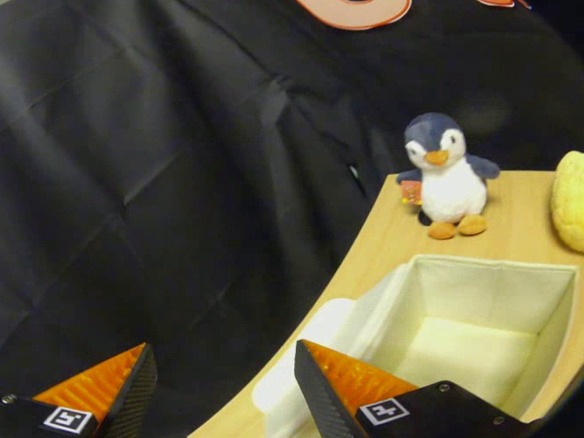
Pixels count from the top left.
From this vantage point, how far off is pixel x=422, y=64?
19.6 inches
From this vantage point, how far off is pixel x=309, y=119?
31.7 inches
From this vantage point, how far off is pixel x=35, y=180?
18.1 inches
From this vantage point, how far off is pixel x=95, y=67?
21.0 inches
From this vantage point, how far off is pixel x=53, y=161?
19.2 inches
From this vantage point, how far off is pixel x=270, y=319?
33.9 inches
